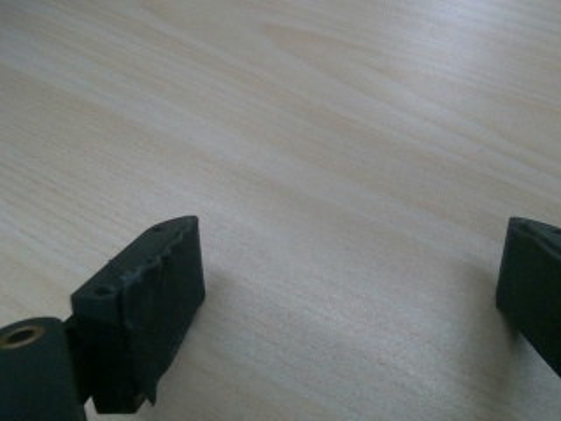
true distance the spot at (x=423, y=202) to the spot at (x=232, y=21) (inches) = 4
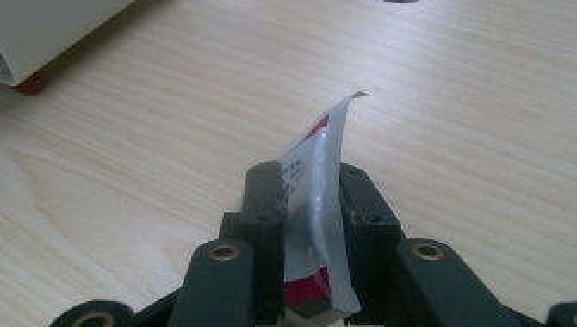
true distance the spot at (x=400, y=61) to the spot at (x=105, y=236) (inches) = 7
